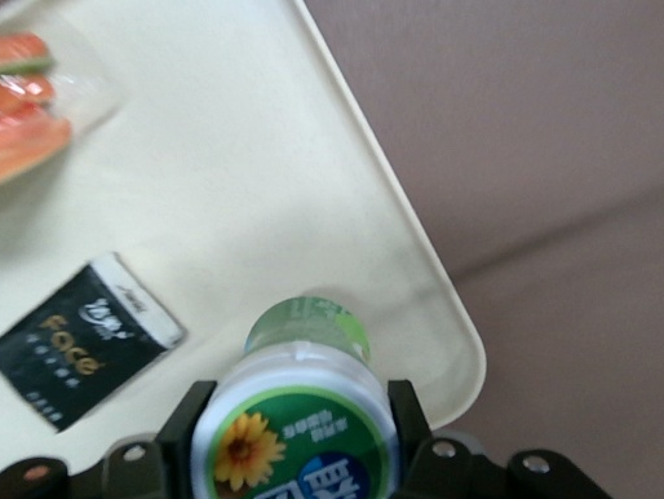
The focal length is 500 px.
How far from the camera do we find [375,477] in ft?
0.40

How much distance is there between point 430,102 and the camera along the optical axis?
0.740 feet

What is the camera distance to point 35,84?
8.65 inches

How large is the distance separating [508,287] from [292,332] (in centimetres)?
13.8

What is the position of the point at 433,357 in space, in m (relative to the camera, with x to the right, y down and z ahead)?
(0.051, 0.054, 0.251)

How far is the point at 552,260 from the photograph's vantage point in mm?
239

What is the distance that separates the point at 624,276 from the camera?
23.9cm

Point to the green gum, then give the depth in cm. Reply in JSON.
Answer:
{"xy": [297, 447], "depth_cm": 12.2}

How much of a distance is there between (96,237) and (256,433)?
16.7 centimetres

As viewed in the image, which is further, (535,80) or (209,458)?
(535,80)

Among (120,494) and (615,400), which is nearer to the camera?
(120,494)

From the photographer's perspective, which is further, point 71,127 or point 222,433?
point 71,127

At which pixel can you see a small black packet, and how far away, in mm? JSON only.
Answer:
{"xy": [83, 340], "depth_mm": 230}

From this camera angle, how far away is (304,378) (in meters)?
0.12

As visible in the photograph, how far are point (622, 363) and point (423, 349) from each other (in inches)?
3.95

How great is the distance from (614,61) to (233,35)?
17.3 cm

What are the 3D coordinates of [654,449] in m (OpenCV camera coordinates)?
(0.167, 0.103, 0.258)

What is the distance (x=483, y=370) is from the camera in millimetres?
248

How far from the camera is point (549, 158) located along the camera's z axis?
0.749ft
